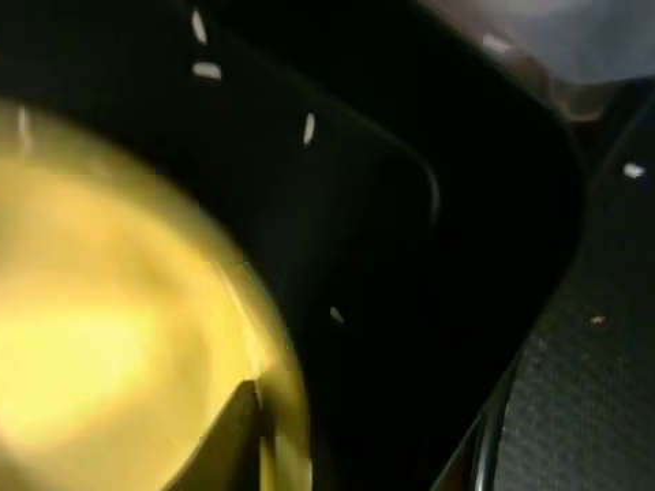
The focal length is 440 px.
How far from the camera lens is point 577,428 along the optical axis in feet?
0.501

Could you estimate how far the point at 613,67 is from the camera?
0.129 meters

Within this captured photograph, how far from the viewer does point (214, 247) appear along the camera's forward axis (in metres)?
0.112

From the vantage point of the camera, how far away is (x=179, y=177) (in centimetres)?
10.8

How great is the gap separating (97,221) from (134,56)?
0.133 feet

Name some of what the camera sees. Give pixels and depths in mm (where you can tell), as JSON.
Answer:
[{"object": "yellow bowl", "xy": [55, 329], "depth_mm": 106}, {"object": "clear tub", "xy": [587, 48]}, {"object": "shallow black tray", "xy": [377, 273], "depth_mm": 126}]

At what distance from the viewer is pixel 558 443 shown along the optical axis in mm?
152

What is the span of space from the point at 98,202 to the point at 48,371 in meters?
0.046

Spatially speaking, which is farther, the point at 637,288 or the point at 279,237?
the point at 637,288

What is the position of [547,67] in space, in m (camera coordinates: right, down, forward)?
(0.059, -0.048, 0.125)

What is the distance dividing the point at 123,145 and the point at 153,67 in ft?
0.066

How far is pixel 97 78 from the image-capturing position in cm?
10.0

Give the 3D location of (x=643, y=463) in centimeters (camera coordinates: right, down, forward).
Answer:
(10.8, 7.5, 16.2)

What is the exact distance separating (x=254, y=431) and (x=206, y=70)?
83mm

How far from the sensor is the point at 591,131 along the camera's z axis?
12.9cm

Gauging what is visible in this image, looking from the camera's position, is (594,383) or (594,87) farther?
(594,383)

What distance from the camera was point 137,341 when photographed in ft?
0.363

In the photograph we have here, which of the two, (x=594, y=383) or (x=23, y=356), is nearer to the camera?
(x=23, y=356)
